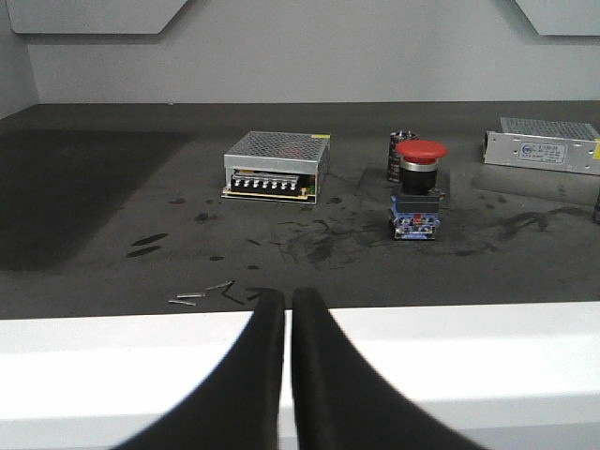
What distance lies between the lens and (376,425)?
6.5cm

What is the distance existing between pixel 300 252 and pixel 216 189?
6.35 inches

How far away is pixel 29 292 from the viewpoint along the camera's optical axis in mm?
314

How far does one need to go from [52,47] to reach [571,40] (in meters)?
1.027

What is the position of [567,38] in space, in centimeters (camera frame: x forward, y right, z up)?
(94.8, 56.4, 33.7)

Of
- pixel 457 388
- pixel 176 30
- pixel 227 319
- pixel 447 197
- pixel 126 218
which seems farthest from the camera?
pixel 176 30

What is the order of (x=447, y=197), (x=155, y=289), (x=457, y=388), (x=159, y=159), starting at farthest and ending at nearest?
(x=159, y=159) → (x=447, y=197) → (x=155, y=289) → (x=457, y=388)

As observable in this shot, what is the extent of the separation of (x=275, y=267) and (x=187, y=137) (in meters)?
0.408

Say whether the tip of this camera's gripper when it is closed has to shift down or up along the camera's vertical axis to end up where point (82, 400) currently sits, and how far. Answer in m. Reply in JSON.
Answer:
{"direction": "down", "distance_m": 0.056}

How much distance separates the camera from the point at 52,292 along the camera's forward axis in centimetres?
31.5

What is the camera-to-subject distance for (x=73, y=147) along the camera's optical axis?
2.105 ft

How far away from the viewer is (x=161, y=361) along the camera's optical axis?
0.733ft

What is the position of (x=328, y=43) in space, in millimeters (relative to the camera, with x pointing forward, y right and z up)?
(921, 78, 320)

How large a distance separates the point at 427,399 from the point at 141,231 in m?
0.276

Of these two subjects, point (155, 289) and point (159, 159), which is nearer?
point (155, 289)

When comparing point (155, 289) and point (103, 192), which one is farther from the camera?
point (103, 192)

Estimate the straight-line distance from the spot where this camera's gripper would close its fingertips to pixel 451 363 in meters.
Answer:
0.137

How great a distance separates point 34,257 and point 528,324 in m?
0.341

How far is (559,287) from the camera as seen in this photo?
0.322m

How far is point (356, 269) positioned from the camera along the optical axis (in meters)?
0.342

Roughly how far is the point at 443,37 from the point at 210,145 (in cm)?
56.2

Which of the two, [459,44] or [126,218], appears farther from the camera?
[459,44]

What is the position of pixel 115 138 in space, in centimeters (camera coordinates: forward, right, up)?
(69.0, -25.7, 9.9)

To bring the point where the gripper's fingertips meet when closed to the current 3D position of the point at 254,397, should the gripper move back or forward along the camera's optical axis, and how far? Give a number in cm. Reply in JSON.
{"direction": "back", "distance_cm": 4.8}

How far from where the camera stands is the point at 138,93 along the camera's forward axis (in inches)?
36.94

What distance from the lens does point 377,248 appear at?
372 mm

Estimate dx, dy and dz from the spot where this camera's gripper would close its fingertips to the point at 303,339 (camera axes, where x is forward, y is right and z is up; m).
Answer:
(-0.028, 0.003, 0.003)
